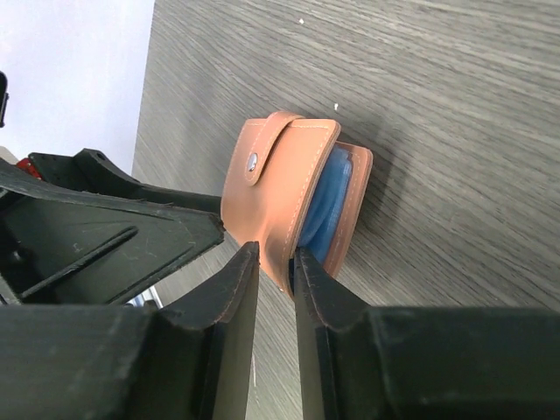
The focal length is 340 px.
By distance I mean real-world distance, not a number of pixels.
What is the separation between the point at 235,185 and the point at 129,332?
16.5 cm

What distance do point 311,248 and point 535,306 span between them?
0.080 meters

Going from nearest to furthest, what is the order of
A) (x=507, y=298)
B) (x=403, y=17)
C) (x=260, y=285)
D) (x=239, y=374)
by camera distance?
(x=239, y=374), (x=507, y=298), (x=403, y=17), (x=260, y=285)

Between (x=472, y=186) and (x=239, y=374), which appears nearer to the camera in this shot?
(x=239, y=374)

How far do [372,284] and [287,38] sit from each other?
14.1 cm

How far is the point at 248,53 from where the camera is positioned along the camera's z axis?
223mm

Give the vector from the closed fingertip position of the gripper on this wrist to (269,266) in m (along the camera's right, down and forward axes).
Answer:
(-0.003, 0.007, 0.002)

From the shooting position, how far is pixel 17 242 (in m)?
0.143

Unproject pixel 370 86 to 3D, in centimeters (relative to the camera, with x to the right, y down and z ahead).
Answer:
(4.0, -5.5, 15.1)

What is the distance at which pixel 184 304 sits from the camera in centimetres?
8.0

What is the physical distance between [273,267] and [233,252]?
0.375 feet

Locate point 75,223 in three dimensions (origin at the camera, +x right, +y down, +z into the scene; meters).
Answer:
(-0.087, 0.006, 0.144)

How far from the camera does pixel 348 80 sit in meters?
0.161

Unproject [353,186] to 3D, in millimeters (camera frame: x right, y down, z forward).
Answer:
(30, -9, 142)

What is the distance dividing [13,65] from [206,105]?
0.849ft

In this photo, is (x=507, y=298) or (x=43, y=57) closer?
(x=507, y=298)

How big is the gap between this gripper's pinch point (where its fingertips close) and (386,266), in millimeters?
50

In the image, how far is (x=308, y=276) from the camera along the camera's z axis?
10.3cm

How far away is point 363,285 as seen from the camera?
6.38 inches

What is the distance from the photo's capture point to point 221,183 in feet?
0.857

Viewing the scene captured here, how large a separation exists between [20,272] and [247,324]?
0.354 feet

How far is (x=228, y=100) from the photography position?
24.5cm

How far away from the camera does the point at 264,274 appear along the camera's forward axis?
226 millimetres

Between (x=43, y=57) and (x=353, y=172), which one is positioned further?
(x=43, y=57)

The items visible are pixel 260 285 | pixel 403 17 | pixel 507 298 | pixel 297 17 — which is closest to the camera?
pixel 507 298

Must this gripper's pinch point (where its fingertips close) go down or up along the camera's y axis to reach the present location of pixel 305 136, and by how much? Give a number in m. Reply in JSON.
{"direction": "up", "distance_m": 0.049}

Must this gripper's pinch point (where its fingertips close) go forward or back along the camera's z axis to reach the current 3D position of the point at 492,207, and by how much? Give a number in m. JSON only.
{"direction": "back", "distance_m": 0.033}
